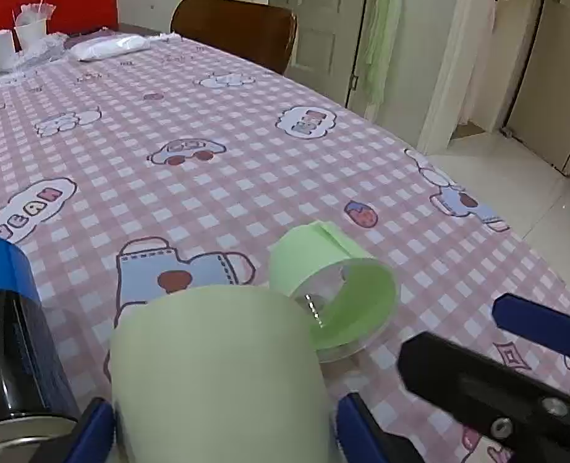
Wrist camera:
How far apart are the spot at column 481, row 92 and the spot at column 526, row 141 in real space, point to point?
~23.9 in.
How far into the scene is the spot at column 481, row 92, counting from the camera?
~107.4 in.
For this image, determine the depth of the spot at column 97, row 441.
~3.3 in.
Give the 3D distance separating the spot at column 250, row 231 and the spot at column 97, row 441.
~7.4 in.
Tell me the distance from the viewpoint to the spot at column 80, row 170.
~11.8 in.
